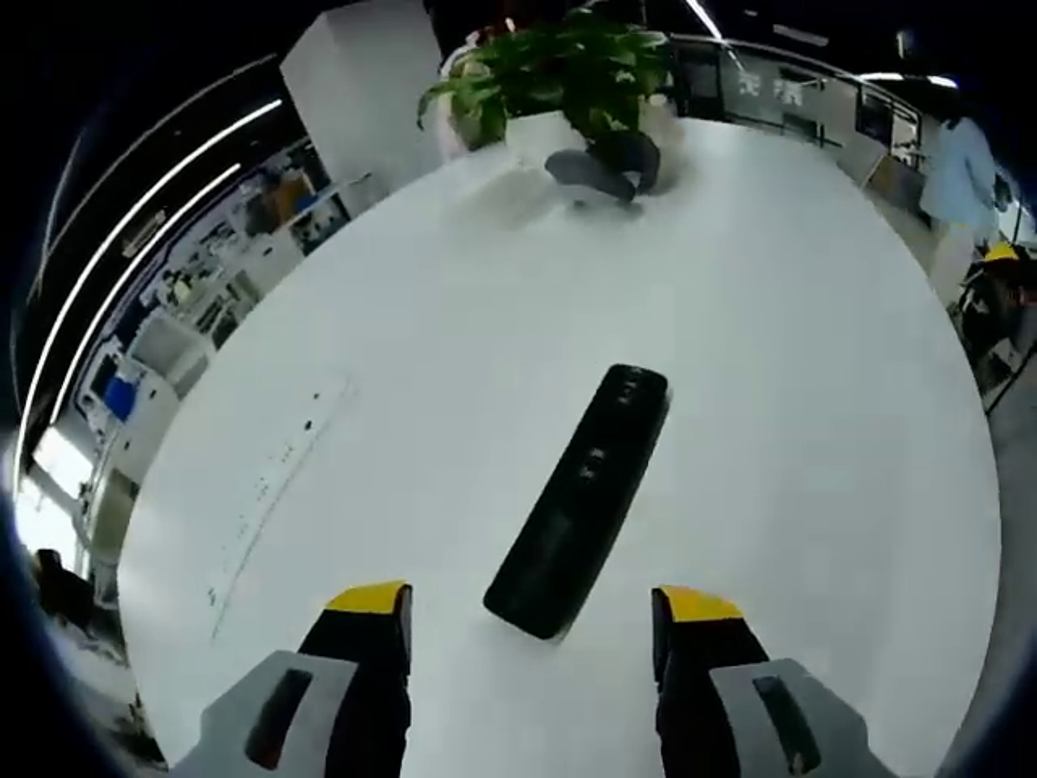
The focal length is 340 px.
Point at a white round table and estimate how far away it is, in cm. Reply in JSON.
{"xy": [810, 373], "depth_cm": 17.7}
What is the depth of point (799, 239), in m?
0.261
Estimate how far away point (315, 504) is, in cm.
21.1
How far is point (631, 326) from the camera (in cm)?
23.4
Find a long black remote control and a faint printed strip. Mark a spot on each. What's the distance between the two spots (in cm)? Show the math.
Long black remote control: at (580, 501), depth ≈ 16.1 cm
Faint printed strip: at (276, 488), depth ≈ 23.0 cm
Difference in the image plane ≈ 24.8 cm
Depth difference = 23.0 - 16.1 = 6.9 cm
Distance = √(difference in the image plane² + depth difference²) = √(24.8² + 6.9²) = 25.7 cm
